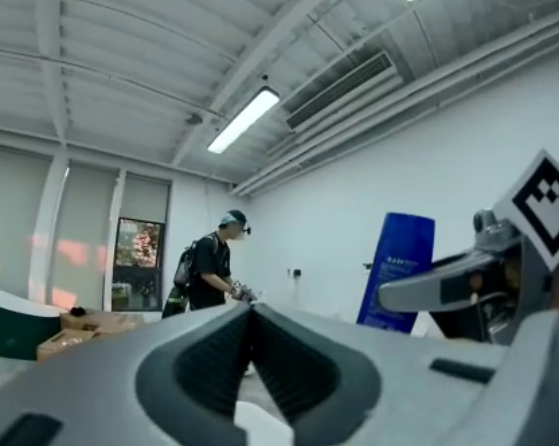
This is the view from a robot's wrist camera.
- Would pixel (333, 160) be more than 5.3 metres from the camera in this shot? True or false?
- False
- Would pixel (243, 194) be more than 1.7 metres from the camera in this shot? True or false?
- True
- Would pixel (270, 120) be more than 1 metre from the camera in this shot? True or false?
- True
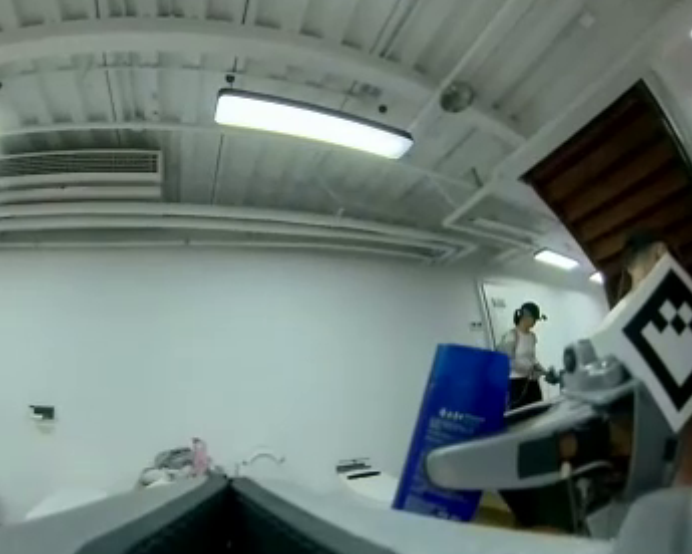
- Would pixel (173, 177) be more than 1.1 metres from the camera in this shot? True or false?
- True
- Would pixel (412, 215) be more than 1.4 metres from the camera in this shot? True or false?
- True
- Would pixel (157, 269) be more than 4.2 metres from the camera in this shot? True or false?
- False
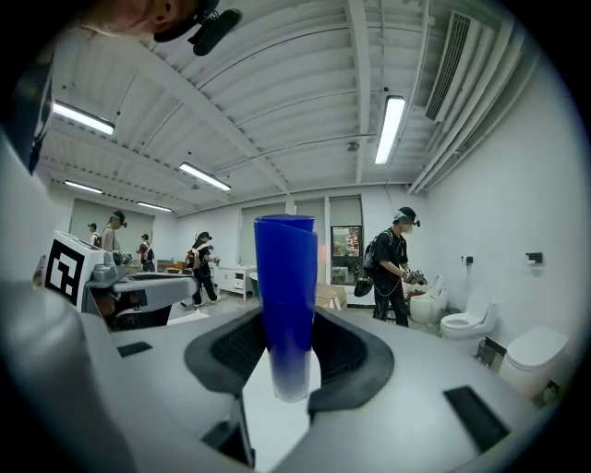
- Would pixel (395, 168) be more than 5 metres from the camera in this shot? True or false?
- False
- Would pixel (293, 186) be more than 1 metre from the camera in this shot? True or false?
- True
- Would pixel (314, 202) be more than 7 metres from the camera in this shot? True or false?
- False
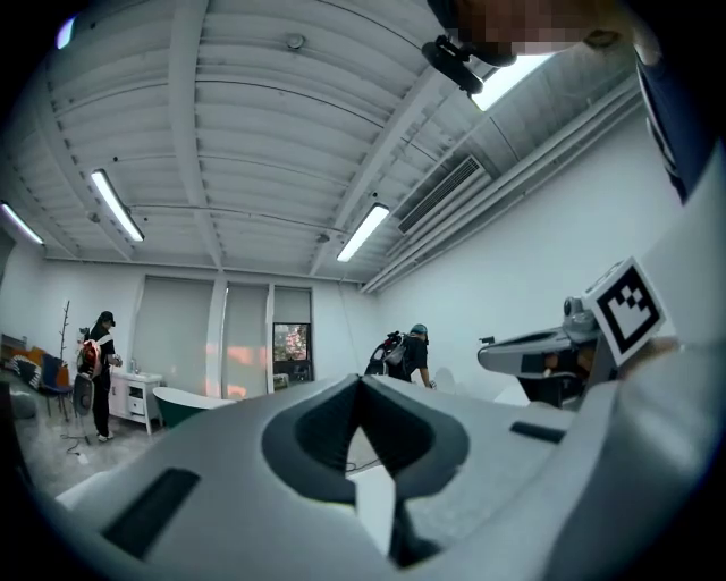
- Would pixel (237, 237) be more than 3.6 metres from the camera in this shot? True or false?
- False
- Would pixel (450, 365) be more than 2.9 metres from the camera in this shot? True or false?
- False
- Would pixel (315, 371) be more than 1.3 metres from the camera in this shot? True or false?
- True
